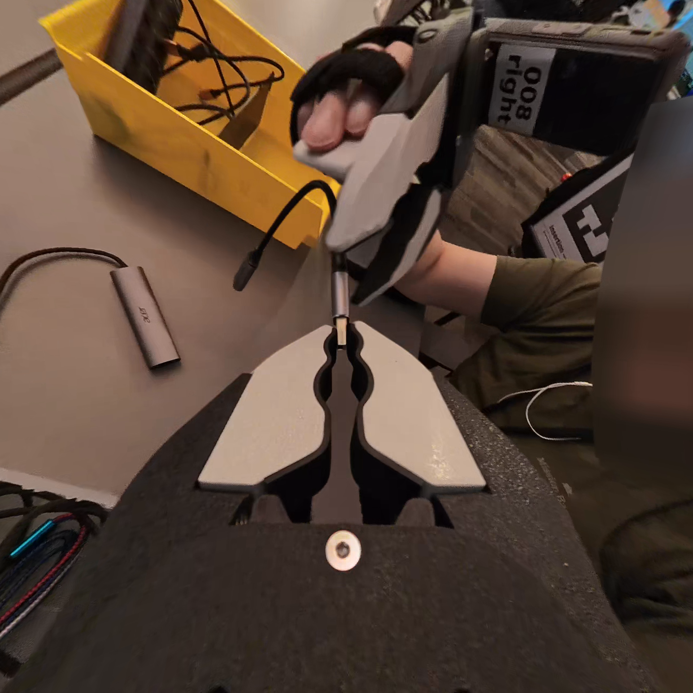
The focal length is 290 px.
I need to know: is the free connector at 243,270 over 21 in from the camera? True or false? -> False
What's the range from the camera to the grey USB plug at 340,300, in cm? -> 12.5 cm
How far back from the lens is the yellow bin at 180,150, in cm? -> 32.4 cm
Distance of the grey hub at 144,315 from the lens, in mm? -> 297 mm
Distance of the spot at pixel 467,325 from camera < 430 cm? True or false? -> True
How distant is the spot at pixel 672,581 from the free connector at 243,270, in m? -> 0.450 m
